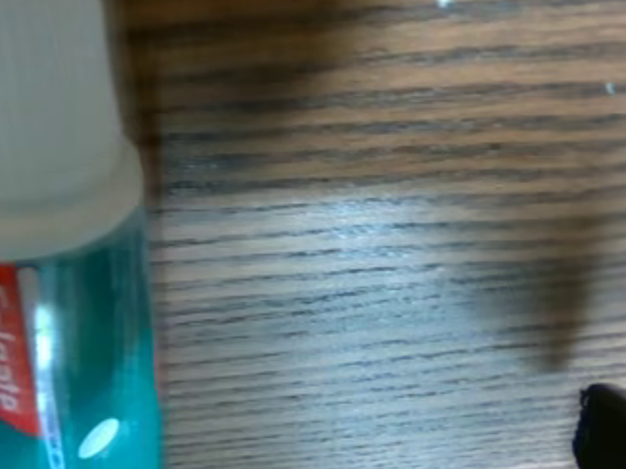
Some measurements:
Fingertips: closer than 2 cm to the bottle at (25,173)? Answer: Nope
